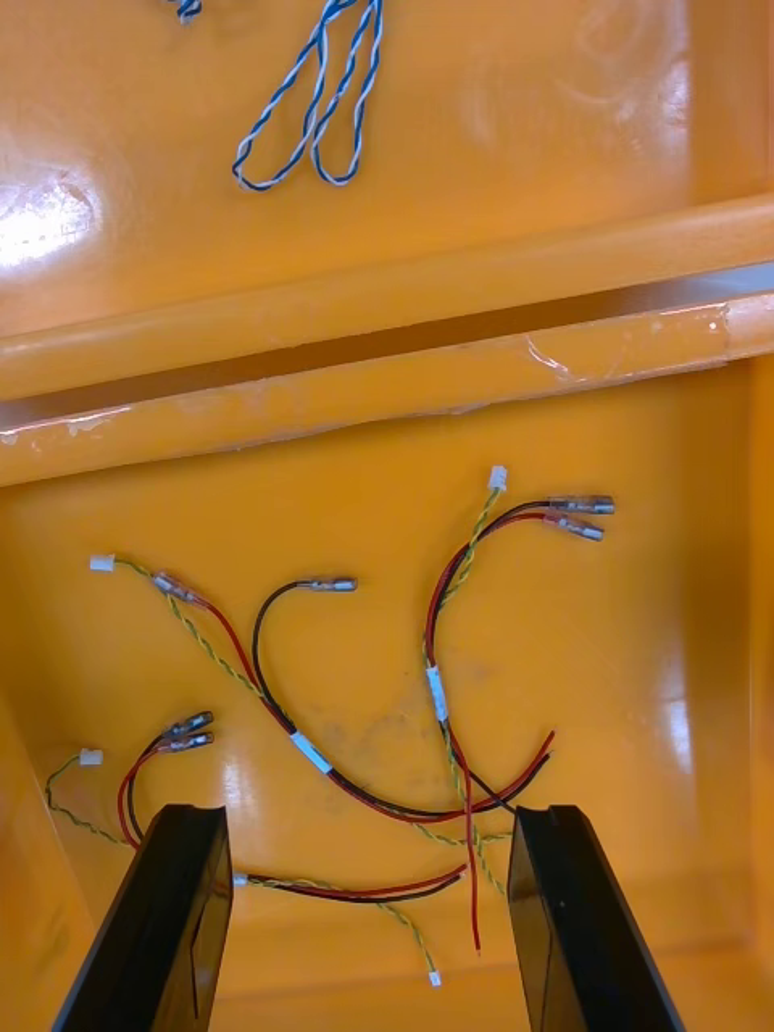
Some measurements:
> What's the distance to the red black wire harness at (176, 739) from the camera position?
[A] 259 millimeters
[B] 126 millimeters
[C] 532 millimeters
[A]
